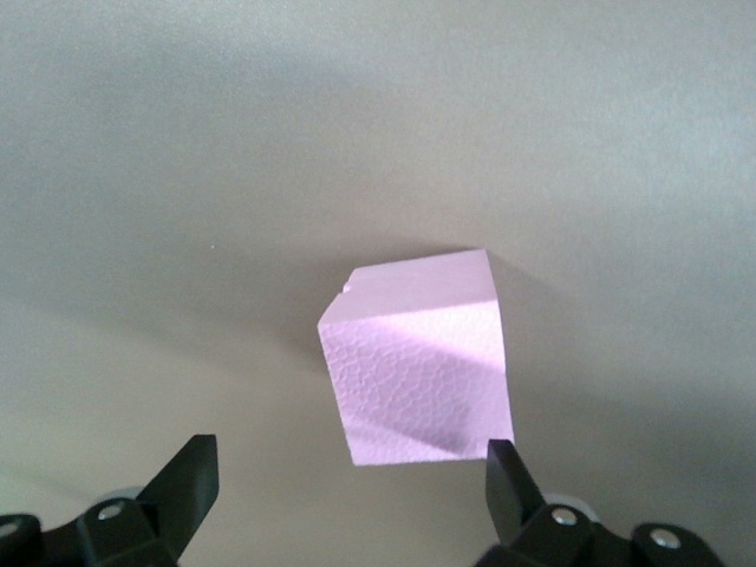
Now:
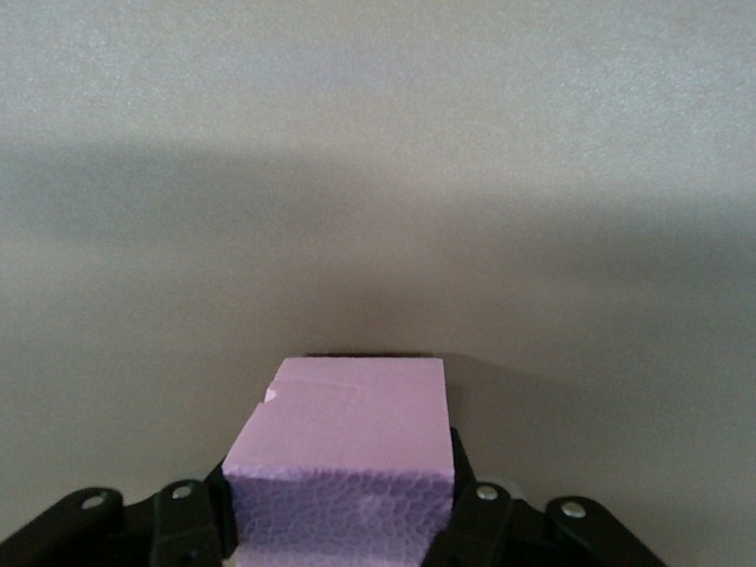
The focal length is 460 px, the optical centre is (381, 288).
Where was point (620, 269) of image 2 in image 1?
[739, 439]
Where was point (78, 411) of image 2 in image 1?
[283, 425]
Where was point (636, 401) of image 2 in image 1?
[714, 528]
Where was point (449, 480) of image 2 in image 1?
on the gripper
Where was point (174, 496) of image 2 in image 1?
on the gripper
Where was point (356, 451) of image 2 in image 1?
moved
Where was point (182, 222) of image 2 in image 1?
hidden
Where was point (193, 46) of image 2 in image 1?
[482, 210]
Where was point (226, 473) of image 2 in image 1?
on the gripper
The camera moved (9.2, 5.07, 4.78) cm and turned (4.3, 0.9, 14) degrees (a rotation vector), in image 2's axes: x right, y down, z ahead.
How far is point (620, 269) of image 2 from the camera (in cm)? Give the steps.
Match in image 1: (739, 439)
Lens distortion: small
With the camera's turn undone = (739, 439) rotated by (-4.3, -0.9, -14) degrees = (765, 384)
Parallax in x = 765 - 620 = 145 px
Pixels from centre = 765 - 381 = 384 px
Depth = (focal length * move right - pixels from centre * move ahead) / parallax = (460 * 9.2 - 384 * 4.78) / 145 = (4232 - 1835.52) / 145 = 2396.48 / 145 = 16.5 cm
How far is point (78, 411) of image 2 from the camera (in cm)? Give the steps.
Match in image 1: (283, 425)
Lens distortion: small
With the camera's turn undone = (283, 425) rotated by (-4.3, -0.9, -14) degrees = (314, 485)
Parallax in x = 314 - 78 = 236 px
Pixels from centre = 314 - 381 = -67 px
Depth = (focal length * move right - pixels from centre * move ahead) / parallax = (460 * 9.2 - (-67) * 4.78) / 236 = (4232 - (-320.26)) / 236 = 4552.26 / 236 = 19.3 cm
